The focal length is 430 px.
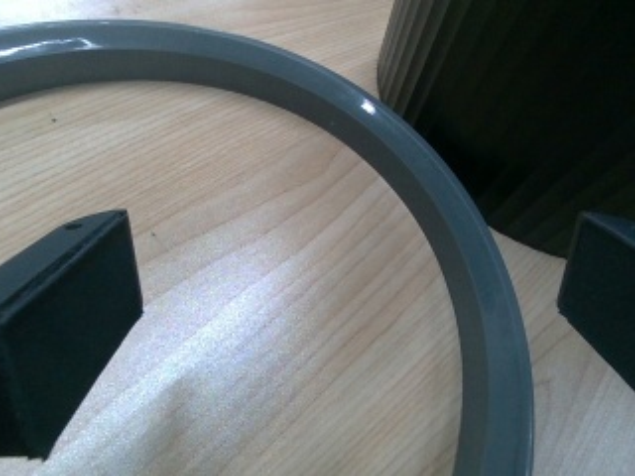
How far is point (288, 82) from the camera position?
197 millimetres

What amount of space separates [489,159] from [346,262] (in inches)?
2.79

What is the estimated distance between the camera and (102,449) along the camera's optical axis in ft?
0.411

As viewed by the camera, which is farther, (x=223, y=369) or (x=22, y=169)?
(x=22, y=169)

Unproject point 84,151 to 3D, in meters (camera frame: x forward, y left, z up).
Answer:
(0.175, 0.094, 0.035)

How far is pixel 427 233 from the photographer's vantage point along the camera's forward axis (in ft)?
0.597

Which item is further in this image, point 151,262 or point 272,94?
point 272,94

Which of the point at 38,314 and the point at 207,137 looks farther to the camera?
the point at 207,137

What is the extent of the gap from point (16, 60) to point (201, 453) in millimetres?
166

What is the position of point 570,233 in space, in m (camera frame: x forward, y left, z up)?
(0.174, -0.104, 0.002)

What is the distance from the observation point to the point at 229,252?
6.45 inches

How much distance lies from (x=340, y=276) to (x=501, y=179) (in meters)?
0.076

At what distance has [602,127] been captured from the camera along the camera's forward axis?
0.443 ft

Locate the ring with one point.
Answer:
(441, 187)

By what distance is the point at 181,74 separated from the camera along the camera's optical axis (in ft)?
0.657

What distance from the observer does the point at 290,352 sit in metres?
0.149

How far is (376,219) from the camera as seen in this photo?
0.184 m

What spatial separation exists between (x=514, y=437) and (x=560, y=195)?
89 mm
